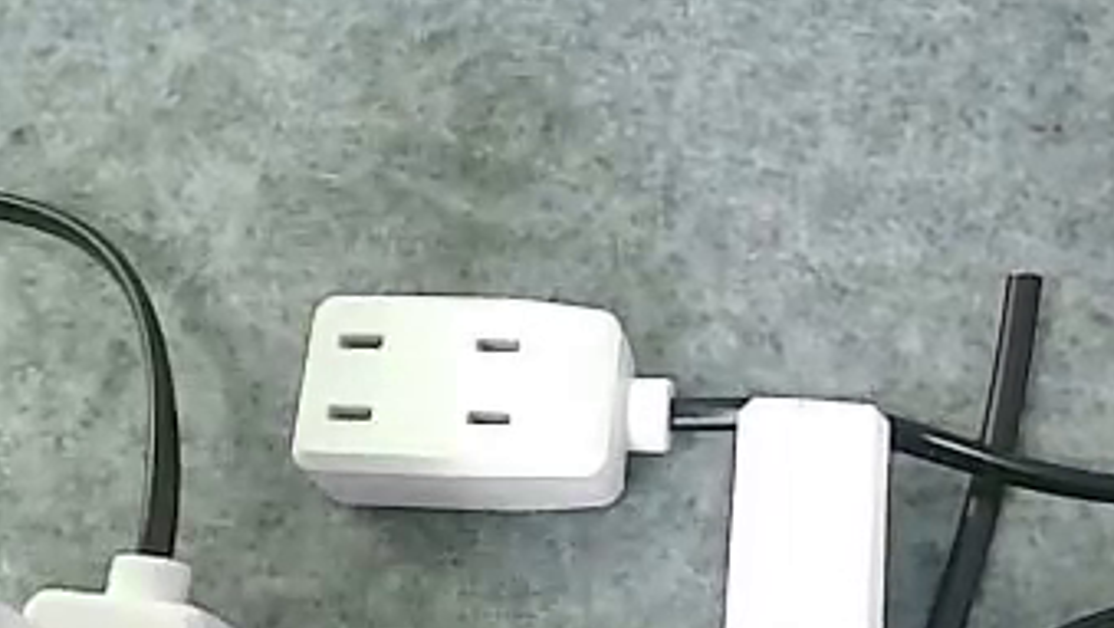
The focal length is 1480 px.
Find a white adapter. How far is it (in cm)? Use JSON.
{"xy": [806, 567], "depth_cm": 19.8}
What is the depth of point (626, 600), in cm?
23.0
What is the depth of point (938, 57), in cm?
25.6
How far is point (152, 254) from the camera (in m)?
0.261
